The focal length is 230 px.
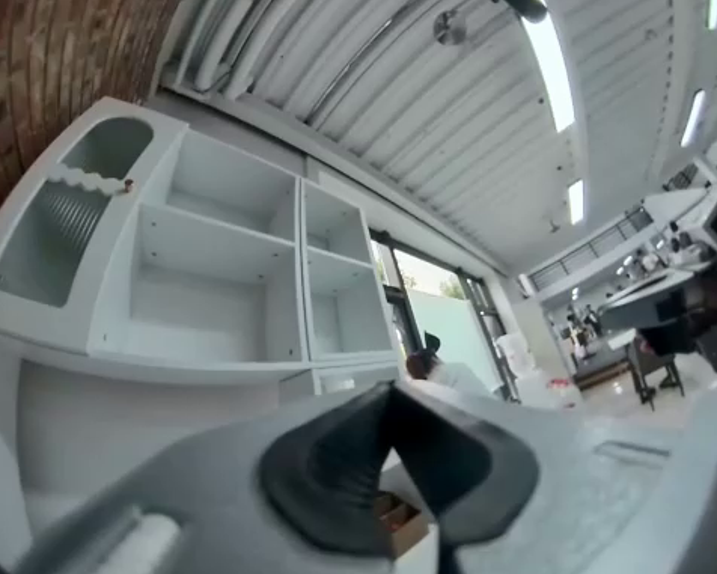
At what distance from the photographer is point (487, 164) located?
1.867m

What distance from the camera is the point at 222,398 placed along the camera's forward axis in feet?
1.804

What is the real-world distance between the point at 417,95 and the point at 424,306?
1.801 m

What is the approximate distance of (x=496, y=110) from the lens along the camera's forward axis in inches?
53.11

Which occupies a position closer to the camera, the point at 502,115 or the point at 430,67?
the point at 430,67

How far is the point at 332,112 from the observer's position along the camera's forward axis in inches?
52.10

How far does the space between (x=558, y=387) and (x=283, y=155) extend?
3.804m

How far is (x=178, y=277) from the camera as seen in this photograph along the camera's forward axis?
0.570 metres

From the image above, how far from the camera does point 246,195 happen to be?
75.0cm

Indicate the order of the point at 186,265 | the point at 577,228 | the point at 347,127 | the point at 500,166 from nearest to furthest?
the point at 186,265 < the point at 347,127 < the point at 500,166 < the point at 577,228

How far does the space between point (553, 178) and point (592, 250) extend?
2888 millimetres

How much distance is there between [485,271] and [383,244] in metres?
2.387

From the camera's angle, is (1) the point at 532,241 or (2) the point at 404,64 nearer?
(2) the point at 404,64

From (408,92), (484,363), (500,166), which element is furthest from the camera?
(484,363)

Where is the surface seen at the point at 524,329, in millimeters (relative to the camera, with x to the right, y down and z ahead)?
(2613, 713, 3031)

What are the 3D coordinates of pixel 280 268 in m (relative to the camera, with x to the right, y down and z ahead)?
(-0.225, -0.051, 0.644)

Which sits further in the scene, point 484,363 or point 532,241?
point 532,241

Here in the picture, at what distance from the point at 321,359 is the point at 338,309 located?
15.71 inches

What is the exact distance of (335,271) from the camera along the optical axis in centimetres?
74.7

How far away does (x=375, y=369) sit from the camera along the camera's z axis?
1.921 ft

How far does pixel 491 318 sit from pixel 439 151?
2735 millimetres

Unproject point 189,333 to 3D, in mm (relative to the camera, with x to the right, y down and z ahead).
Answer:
(-453, 129, 538)

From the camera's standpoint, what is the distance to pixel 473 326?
2726mm
